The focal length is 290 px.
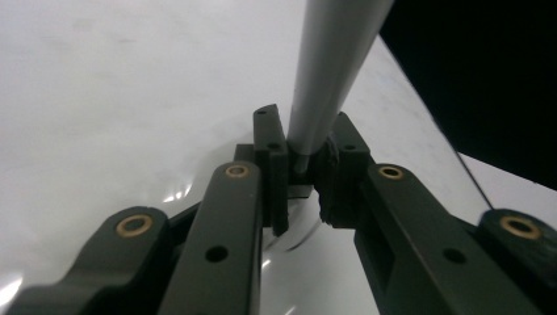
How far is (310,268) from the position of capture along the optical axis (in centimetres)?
11.1

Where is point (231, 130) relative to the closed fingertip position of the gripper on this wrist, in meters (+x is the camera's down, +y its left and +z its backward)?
(-0.006, 0.023, -0.006)

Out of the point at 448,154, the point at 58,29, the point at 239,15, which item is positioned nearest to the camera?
the point at 58,29

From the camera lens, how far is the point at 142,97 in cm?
10.0

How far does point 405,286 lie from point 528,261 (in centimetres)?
2.2

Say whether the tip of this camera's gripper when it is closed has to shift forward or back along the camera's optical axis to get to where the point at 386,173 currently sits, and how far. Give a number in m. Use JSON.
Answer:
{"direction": "back", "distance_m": 0.028}

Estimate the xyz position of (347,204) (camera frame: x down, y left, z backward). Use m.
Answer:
(0.014, -0.021, -0.088)

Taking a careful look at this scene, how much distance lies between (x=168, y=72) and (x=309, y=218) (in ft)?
0.26

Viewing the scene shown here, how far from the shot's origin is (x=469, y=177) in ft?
0.66

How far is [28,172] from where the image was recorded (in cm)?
7.7

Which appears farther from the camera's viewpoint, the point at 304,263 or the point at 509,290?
the point at 304,263

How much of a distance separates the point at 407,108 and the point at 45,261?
0.640ft

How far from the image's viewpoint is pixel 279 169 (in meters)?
0.08

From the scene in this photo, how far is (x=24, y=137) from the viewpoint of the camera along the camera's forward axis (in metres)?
0.08

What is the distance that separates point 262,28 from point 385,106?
8.8 cm

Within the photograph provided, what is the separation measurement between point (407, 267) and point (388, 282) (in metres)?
0.01

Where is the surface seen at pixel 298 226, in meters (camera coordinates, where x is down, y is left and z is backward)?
(0.028, -0.008, -0.115)

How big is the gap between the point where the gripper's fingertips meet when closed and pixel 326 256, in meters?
0.05

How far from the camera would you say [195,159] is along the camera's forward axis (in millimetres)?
102

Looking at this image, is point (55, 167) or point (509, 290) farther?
point (55, 167)

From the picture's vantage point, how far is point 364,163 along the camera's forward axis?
82 millimetres

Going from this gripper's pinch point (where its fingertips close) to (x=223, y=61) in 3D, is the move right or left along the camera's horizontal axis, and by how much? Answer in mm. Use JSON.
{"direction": "left", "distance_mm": 28}

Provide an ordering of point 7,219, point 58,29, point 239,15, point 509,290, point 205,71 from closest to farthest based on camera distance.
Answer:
point 509,290, point 7,219, point 58,29, point 205,71, point 239,15

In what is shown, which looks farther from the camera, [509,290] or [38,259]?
[38,259]

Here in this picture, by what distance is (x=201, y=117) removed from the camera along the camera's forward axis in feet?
0.36

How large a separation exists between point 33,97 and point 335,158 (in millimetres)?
91

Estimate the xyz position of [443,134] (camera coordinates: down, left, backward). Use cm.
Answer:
(-1.7, -11.7, -20.2)
